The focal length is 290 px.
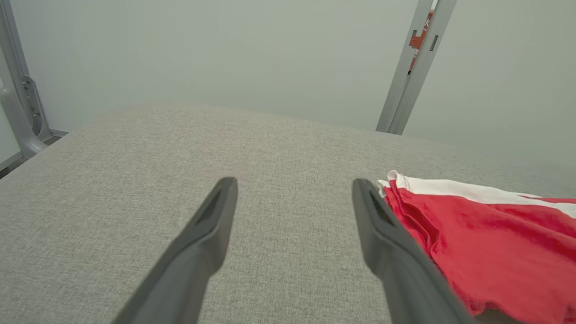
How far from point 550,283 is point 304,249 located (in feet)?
0.605

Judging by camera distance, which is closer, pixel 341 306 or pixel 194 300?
pixel 194 300

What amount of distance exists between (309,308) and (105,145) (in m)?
0.291

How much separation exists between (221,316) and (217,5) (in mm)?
677

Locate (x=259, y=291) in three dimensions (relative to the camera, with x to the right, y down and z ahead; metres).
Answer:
(-0.020, 0.091, 0.200)

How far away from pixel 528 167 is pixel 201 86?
2.338 ft

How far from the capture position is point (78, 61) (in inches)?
29.74

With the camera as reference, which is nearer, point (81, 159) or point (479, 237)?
point (479, 237)

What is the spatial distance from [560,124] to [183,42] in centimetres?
98.8

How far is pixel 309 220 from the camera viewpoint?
26.0 centimetres

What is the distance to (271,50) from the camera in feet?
2.330

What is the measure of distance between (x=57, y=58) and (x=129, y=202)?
754 millimetres

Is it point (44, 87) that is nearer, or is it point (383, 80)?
point (383, 80)

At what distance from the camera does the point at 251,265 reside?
0.705 ft

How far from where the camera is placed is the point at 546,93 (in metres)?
0.707

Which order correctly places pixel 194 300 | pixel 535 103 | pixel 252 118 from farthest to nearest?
pixel 535 103
pixel 252 118
pixel 194 300

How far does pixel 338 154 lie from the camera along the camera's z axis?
372 millimetres

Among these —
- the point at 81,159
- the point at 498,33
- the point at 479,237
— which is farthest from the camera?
the point at 498,33

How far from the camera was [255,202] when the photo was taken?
0.270 m

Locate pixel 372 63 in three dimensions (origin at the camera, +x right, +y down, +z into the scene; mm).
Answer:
(203, -239, 708)

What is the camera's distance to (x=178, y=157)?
1.051ft

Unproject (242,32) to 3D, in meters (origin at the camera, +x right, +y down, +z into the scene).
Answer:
(-0.107, -0.308, 0.694)

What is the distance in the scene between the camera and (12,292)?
176 mm
